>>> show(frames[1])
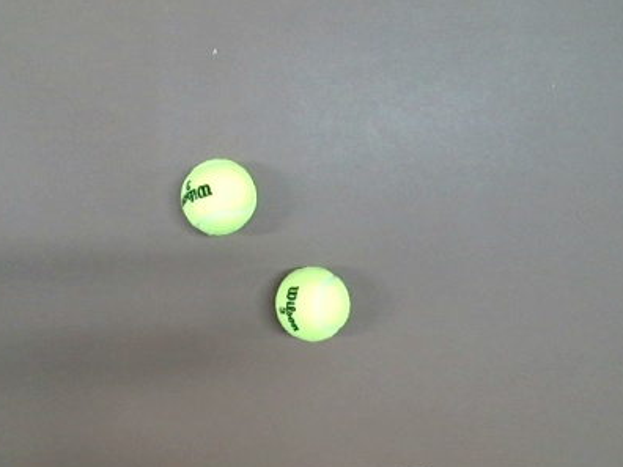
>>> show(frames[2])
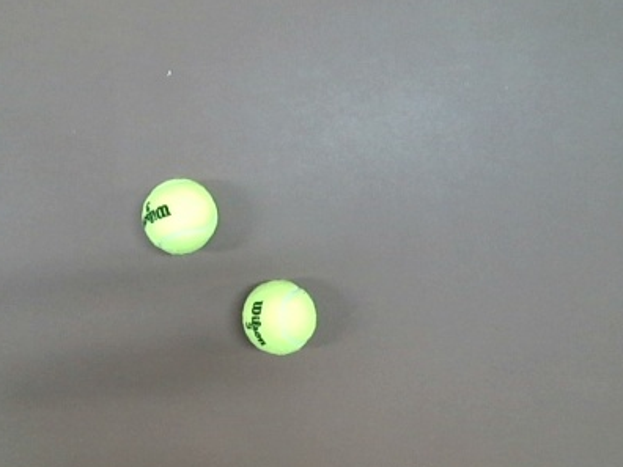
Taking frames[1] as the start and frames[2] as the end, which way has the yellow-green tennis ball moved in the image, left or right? Left
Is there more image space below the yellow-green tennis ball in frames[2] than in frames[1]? Yes
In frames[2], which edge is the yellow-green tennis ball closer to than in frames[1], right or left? Left
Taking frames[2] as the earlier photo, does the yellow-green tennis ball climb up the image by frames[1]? No
